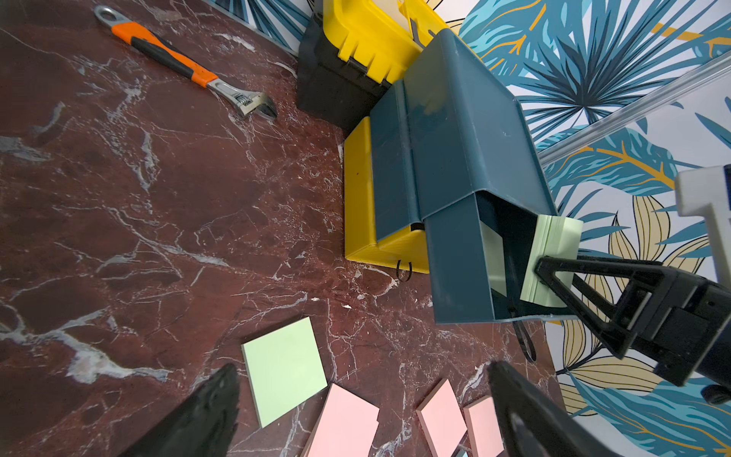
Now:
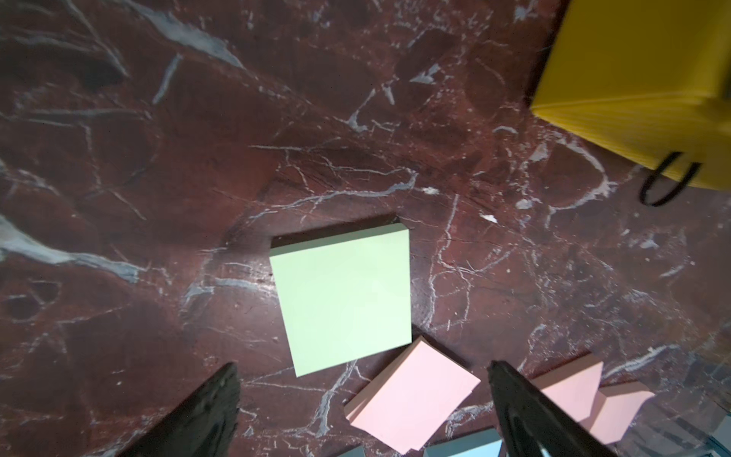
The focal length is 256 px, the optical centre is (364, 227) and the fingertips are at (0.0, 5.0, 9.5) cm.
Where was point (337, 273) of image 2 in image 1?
[278, 348]
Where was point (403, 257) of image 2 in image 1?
[310, 335]
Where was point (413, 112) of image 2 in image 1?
[299, 269]
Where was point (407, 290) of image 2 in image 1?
[318, 356]
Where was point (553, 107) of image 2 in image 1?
[350, 255]
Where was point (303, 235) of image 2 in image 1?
[258, 333]
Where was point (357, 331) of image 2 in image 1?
[294, 384]
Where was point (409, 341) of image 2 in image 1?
[326, 385]
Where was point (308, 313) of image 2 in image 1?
[265, 377]
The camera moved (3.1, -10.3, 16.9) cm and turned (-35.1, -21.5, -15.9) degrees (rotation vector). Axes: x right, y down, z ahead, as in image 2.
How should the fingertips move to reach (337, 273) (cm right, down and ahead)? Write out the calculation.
In image 1: (278, 348)
Lens distortion: small, but non-square pixels can throw off triangulation
Depth ≈ 14.5 cm
Right of the camera ≈ -1.5 cm
Down from the camera ≈ 2.4 cm
Offset = (right, down, depth) − fingertips = (-1.5, 2.4, 14.5) − (0.0, 5.0, 9.5) = (-1.5, -2.6, 5.0) cm
If I closed now, would that point be between the fingertips? no
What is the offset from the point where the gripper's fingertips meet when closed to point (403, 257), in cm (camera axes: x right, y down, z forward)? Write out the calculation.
In image 1: (310, 335)
Lens distortion: small, but non-square pixels can throw off triangulation
Depth ≈ 15.2 cm
Right of the camera = (x − centre x) × depth / focal length = (403 − 364) × 15.2 / 256 = 2.3 cm
Down from the camera = (y − centre y) × depth / focal length = (257 − 227) × 15.2 / 256 = 1.8 cm
Offset = (right, down, depth) − fingertips = (2.3, 1.8, 15.2) − (0.0, 5.0, 9.5) = (2.3, -3.2, 5.7) cm
If I closed now, would that point be between the fingertips? no
